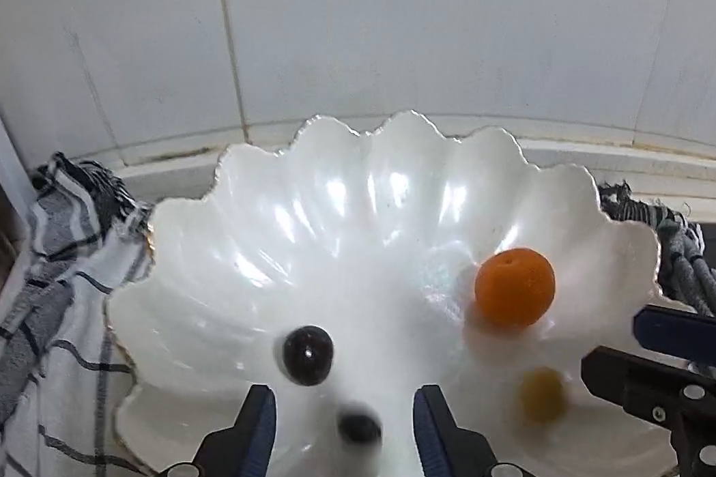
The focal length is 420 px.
After a horizontal mirror of the image, is the orange fruit @ column 513, row 285 found to the right or left of the dark round fruit @ column 308, row 347?

Left.

Bucketing x into two bins where bin 0 is the right half, which does the orange fruit @ column 513, row 285 fall in, column 0 or column 1?

Column 0.

